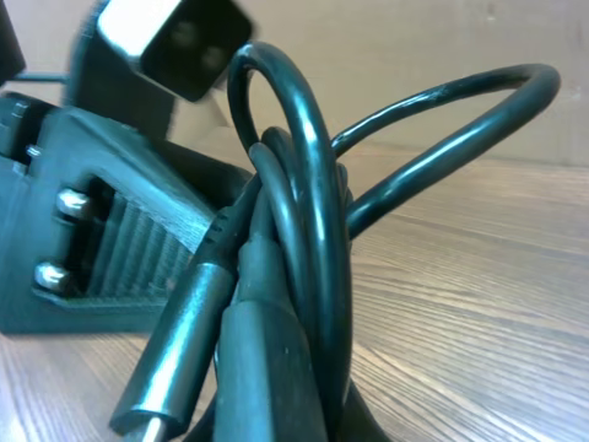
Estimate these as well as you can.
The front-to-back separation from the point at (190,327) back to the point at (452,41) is 47 cm.
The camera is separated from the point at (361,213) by 10 cm.
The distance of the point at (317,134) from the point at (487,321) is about 45 cm.
